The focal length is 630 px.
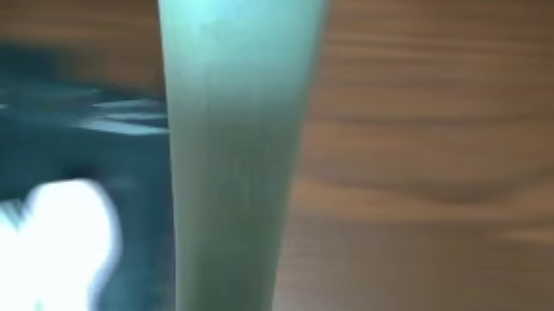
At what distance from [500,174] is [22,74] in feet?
0.705

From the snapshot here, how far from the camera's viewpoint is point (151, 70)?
297 mm

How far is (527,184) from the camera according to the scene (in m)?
0.303

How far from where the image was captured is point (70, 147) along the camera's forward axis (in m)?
0.293

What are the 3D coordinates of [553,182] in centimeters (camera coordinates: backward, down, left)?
(-30.3, 1.3, -12.6)

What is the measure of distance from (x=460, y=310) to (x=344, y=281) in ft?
0.186

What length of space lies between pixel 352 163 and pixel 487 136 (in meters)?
0.062

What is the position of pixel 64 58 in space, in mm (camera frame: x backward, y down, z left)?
(-296, -46, 102)

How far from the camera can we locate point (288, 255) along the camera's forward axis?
302 mm

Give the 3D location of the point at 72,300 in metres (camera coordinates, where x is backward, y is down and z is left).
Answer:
(-0.290, 0.070, 0.099)

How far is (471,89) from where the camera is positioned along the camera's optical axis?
0.300m

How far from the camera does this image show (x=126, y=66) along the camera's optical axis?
0.296m

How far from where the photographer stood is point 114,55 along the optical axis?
0.296m

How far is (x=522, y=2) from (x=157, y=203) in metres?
0.189

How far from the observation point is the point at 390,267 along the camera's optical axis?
30.3cm

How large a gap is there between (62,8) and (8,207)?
99 mm

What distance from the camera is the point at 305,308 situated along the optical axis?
30.4 cm
